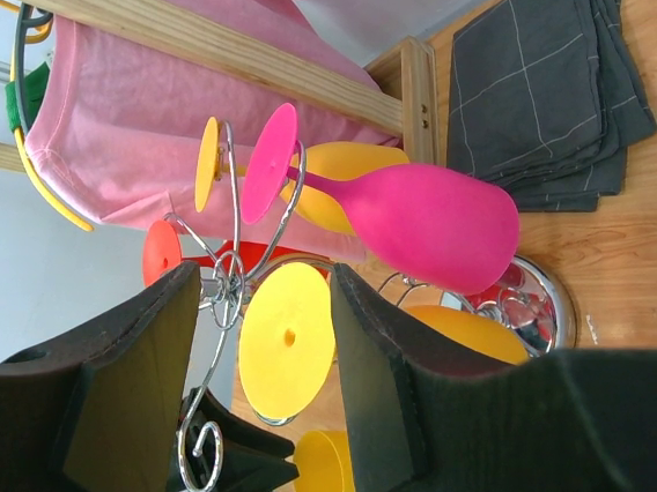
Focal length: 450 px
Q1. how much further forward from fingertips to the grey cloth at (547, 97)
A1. The grey cloth at (547, 97): 11.8 inches.

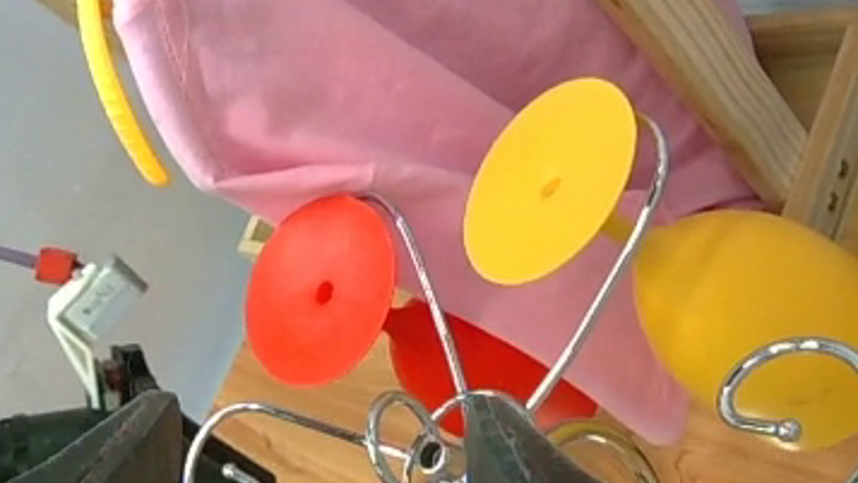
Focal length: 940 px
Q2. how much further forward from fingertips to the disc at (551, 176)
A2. The disc at (551, 176): 5.9 inches.

